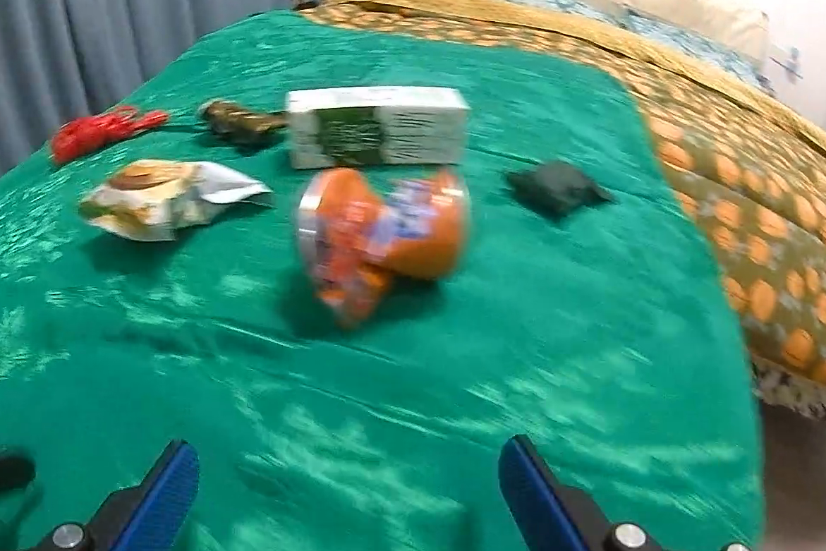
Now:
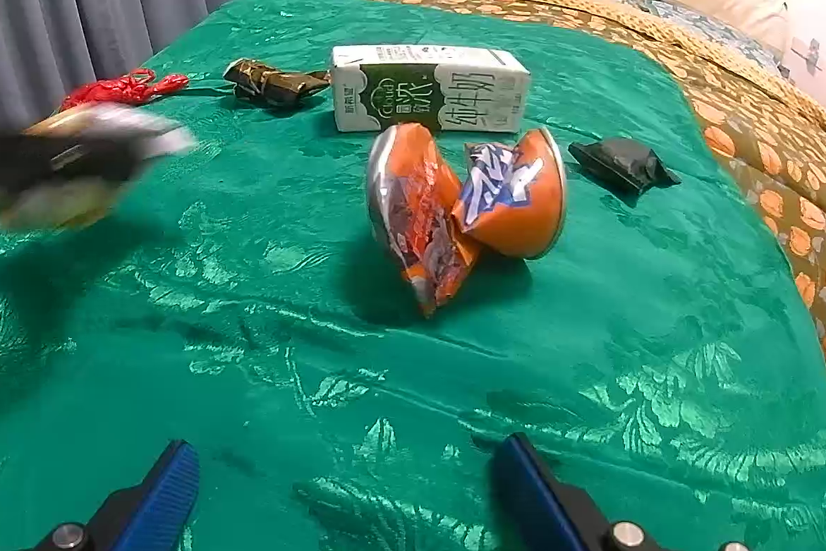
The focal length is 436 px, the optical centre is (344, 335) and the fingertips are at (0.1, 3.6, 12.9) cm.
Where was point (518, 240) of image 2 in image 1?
[423, 266]
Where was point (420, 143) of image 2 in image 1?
[346, 186]
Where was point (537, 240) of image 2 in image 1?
[440, 265]
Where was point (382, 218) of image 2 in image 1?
[304, 252]
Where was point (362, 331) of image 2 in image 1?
[292, 343]
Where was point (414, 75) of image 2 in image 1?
[360, 117]
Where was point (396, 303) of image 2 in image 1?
[320, 320]
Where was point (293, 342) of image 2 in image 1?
[239, 353]
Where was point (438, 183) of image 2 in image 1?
[365, 218]
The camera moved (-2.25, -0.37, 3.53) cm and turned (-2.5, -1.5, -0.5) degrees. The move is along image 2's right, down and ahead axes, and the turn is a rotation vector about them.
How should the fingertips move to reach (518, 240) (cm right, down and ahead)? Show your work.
Same point in image 1: (423, 266)
Lens distortion: too large to triangulate
Estimated depth ≈ 13.4 cm
Right of the camera ≈ 5.8 cm
Down from the camera ≈ -3.2 cm
Offset = (right, down, depth) - fingertips = (5.8, -3.2, 13.4) - (0.1, 3.6, 12.9) = (5.7, -6.8, 0.5) cm
Would the fingertips close on that exact spot? no
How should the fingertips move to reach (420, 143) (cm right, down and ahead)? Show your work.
Same point in image 1: (346, 186)
Lens distortion: too large to triangulate
Estimated depth ≈ 15.0 cm
Right of the camera ≈ 2.8 cm
Down from the camera ≈ -7.2 cm
Offset = (right, down, depth) - fingertips = (2.8, -7.2, 15.0) - (0.1, 3.6, 12.9) = (2.7, -10.8, 2.1) cm
Would the fingertips close on that exact spot? no
